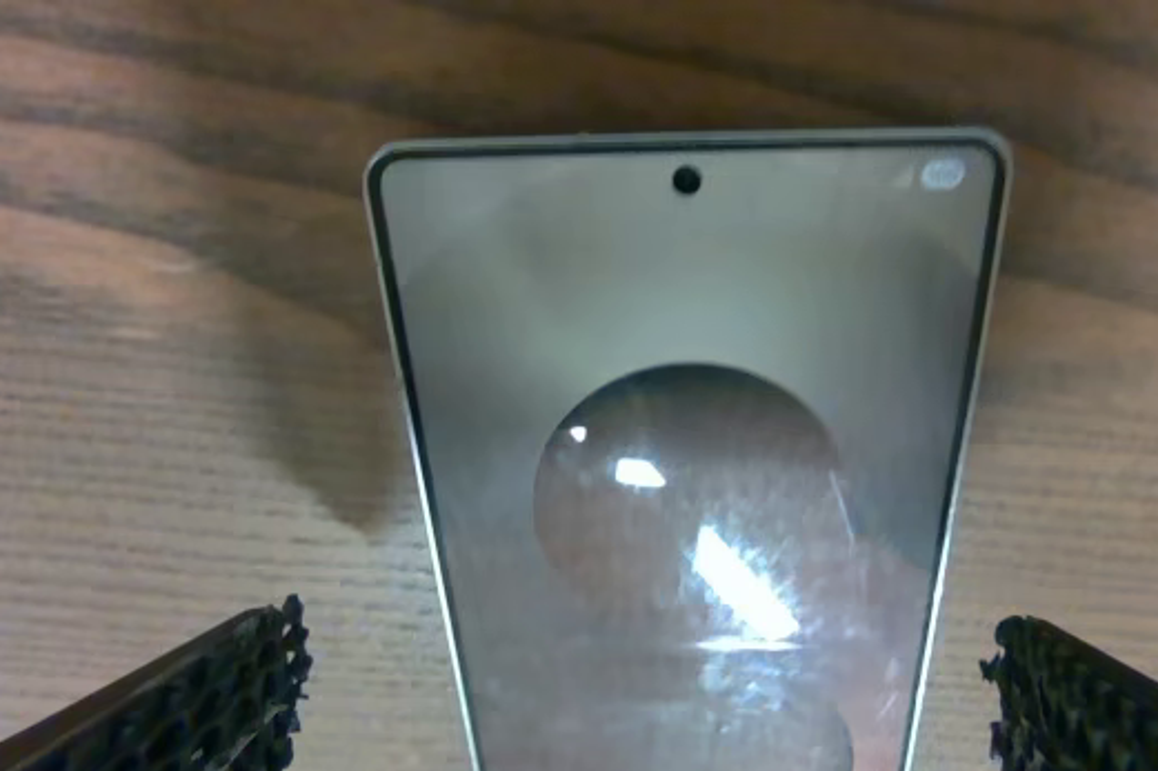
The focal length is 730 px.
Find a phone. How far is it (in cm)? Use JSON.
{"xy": [687, 303], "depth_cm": 10.2}
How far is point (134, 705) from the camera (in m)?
0.070
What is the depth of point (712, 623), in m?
0.122
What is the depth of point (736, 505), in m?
0.113
